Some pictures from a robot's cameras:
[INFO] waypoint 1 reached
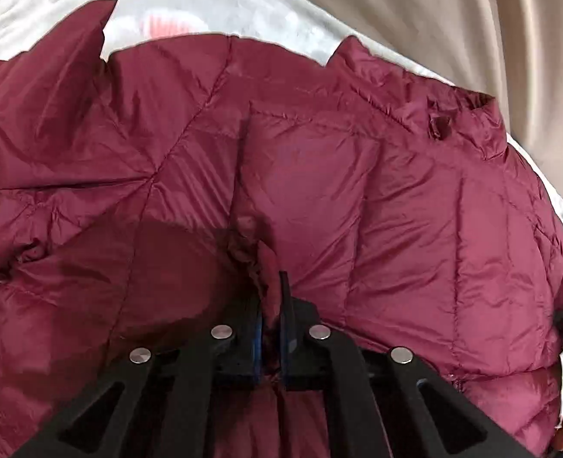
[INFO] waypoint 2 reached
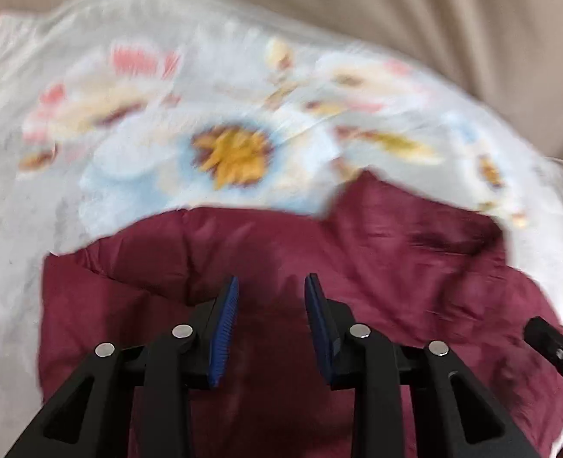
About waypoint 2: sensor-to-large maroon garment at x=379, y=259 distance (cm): 17
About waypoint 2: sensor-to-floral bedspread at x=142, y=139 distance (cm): 20
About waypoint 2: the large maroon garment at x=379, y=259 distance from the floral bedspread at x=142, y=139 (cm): 22
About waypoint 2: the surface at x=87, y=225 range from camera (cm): 16
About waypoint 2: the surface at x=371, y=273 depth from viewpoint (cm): 17
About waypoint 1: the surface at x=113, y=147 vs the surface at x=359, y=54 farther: surface at x=359, y=54
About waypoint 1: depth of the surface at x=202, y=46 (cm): 16
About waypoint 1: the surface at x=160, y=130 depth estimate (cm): 13
